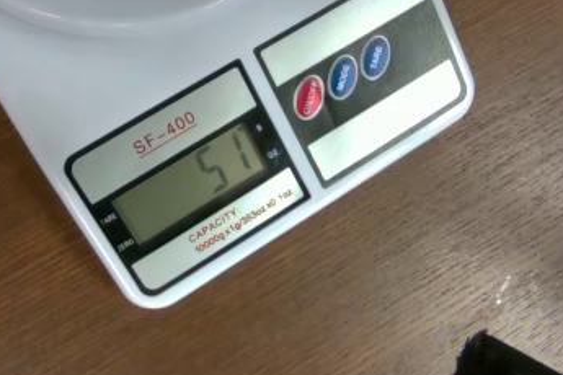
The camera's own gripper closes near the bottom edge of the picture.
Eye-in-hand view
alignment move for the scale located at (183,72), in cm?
1.1 centimetres left, then 2.5 centimetres up

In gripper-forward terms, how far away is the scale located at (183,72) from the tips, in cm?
10.0 centimetres

